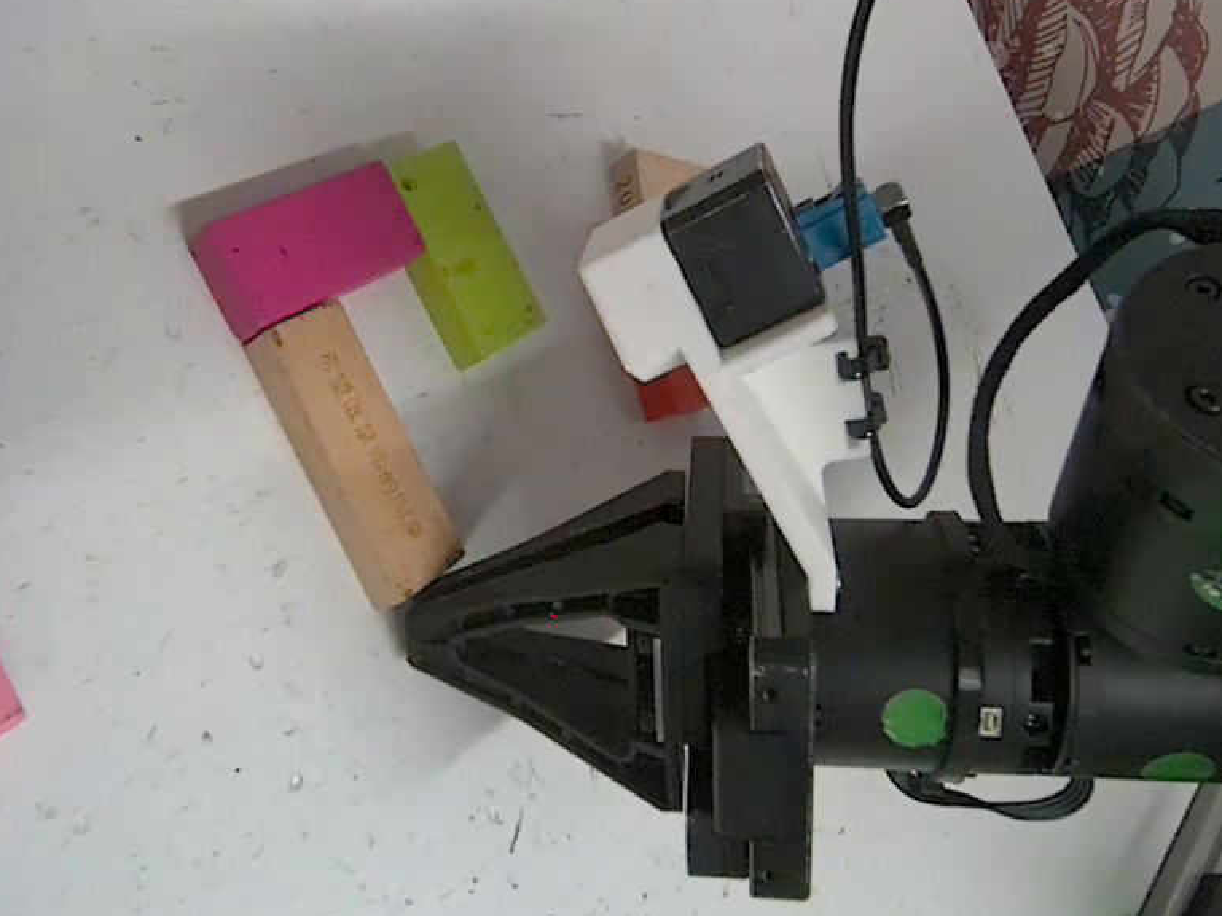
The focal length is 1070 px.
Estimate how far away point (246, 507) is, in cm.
27.4
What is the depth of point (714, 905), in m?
0.33
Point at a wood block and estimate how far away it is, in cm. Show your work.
Location: (321, 381)
Edge pixels: (290, 319), (423, 586)
Apparent span = sqrt((423 - 290)**2 + (586 - 319)**2) = 298 px
True span ~ 7.4 cm
Distance from the camera = focal length * true span / apparent span = 1070 * 7.4 / 298 = 26.6 cm
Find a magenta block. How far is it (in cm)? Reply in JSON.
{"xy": [300, 249], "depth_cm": 28.8}
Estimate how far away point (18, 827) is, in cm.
22.3
